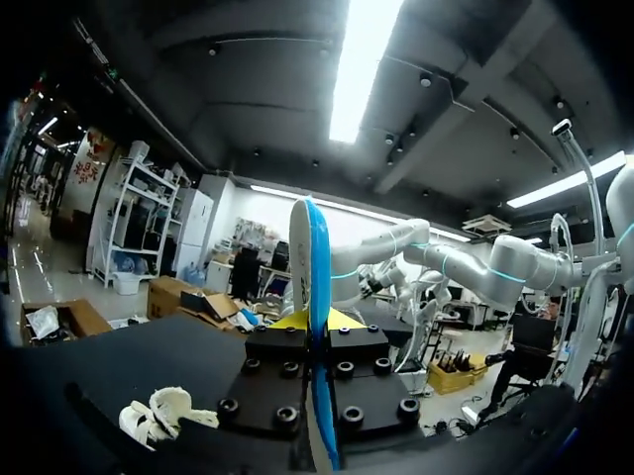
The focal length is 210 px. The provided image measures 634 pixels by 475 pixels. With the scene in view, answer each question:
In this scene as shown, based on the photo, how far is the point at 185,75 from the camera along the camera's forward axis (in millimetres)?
2152

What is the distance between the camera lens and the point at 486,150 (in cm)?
241.0

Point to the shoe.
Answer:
(159, 417)

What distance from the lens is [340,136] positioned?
2.11 meters

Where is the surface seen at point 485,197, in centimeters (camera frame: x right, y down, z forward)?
(385.6, -80.2, 365.9)

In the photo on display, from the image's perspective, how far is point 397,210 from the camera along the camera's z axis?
461.2 centimetres

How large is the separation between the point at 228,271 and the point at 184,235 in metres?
1.12

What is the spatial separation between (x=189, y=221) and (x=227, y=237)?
1454 mm

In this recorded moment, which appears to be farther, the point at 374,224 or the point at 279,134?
the point at 374,224

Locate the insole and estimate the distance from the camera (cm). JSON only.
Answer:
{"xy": [315, 257], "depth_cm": 9.8}

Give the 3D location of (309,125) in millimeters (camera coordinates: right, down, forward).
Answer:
(-162, -1859, 3306)

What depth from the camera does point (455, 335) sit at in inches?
89.26

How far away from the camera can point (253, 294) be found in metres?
3.53

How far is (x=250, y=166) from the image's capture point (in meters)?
4.79

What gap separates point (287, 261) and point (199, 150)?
313.4 centimetres

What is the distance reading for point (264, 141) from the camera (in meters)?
4.10

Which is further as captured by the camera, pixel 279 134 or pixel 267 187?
pixel 267 187

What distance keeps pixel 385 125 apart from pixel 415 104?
0.68 meters

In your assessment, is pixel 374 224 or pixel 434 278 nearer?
pixel 434 278
